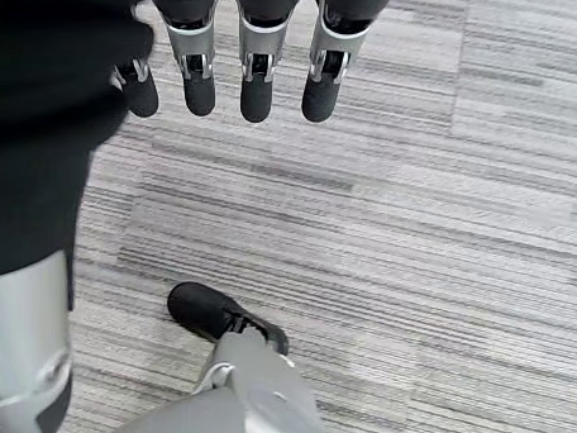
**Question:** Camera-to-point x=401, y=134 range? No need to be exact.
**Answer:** 640mm

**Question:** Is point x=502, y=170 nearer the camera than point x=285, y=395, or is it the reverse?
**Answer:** Point x=285, y=395

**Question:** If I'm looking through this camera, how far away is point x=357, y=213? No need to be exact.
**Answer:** 613mm

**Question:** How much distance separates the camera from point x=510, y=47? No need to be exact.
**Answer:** 678mm

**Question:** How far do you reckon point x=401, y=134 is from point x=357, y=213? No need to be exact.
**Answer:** 142mm

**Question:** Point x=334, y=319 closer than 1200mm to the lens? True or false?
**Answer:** True

